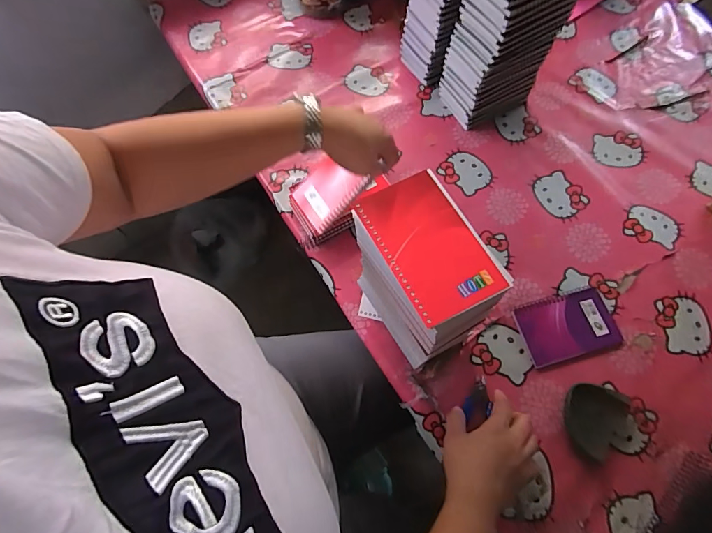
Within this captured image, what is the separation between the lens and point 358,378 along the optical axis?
54.0cm

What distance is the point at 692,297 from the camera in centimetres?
56.0

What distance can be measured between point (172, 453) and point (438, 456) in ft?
1.238

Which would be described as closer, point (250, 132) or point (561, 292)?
point (250, 132)

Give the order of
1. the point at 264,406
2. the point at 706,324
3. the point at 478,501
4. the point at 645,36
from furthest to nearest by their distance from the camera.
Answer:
1. the point at 645,36
2. the point at 706,324
3. the point at 478,501
4. the point at 264,406

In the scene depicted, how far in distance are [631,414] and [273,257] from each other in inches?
42.12

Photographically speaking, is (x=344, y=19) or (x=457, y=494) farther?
(x=344, y=19)

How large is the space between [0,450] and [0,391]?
0.023 m

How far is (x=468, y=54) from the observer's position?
0.588m

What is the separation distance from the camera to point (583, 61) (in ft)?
2.390

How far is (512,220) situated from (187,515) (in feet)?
1.859

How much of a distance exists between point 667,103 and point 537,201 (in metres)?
0.323

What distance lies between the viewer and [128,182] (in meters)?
0.372

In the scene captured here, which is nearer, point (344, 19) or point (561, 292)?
point (561, 292)

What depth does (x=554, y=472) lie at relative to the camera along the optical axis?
47.8 cm

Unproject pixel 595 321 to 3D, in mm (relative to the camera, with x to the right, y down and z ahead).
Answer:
(328, 75, 544)

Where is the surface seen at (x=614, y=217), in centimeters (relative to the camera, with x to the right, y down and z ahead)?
(39.7, -7.5, 61.0)

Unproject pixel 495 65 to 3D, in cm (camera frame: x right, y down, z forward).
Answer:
(19.6, -28.4, 56.1)

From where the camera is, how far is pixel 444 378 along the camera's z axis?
52.2cm

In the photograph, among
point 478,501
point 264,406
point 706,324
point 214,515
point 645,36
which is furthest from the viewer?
point 645,36

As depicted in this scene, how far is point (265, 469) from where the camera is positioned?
0.229m

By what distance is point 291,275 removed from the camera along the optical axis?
1.356 meters

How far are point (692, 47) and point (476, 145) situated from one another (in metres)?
0.483
